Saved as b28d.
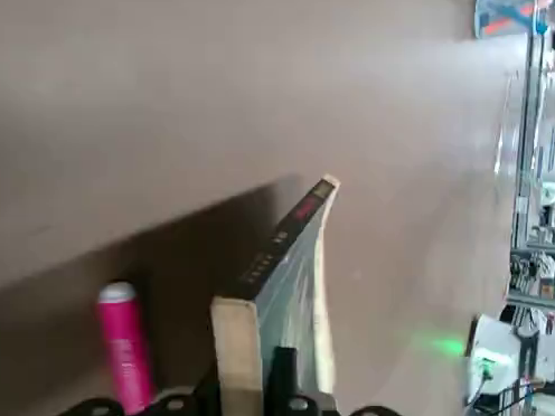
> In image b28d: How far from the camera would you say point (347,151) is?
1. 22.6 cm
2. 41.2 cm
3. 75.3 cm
2
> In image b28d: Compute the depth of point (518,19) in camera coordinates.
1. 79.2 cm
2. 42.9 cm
1
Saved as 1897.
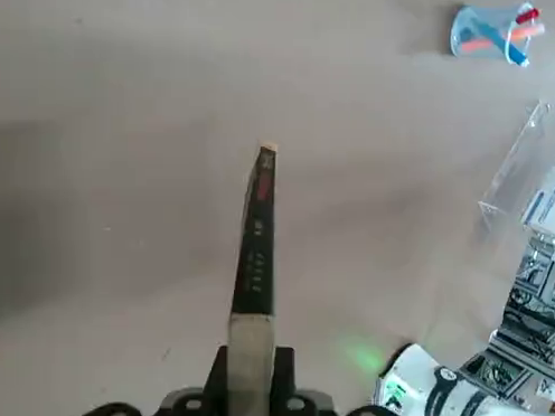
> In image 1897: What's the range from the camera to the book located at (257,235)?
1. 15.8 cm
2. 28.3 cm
1
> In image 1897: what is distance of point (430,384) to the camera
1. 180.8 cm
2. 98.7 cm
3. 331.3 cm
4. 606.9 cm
2
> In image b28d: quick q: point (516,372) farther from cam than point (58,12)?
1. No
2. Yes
2
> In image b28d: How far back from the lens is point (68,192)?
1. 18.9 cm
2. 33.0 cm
1
